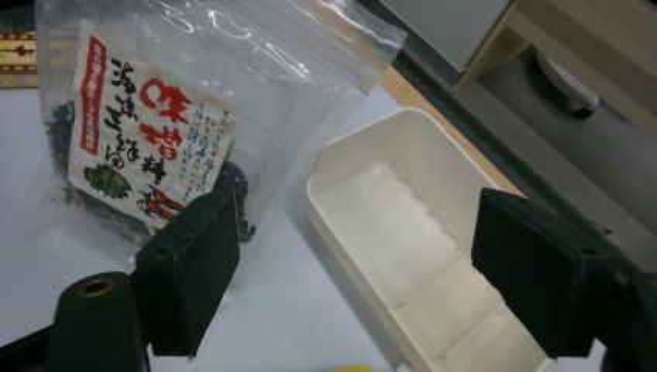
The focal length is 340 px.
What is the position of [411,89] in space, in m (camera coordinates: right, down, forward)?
(0.131, -0.151, 0.527)

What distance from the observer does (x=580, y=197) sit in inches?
52.00

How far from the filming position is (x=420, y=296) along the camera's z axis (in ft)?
1.090

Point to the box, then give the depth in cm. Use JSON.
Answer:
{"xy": [326, 169], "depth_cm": 32.4}

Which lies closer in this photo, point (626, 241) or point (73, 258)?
point (73, 258)

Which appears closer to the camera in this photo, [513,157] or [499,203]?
[499,203]

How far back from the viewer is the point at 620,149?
1.526 m

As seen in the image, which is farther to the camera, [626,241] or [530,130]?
[530,130]

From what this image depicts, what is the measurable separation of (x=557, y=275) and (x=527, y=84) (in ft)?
6.217

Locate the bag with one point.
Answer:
(155,146)

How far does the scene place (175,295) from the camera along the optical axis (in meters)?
0.063

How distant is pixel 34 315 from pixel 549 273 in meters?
0.345

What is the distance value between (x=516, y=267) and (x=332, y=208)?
0.930ft

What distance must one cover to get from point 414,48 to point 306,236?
1.466 meters

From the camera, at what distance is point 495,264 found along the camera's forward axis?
0.292 feet

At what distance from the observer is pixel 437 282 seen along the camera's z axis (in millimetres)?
343

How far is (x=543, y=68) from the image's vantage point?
1.587 m

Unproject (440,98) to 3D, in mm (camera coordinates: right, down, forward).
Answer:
(491, -380, 1462)

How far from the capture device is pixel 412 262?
349mm
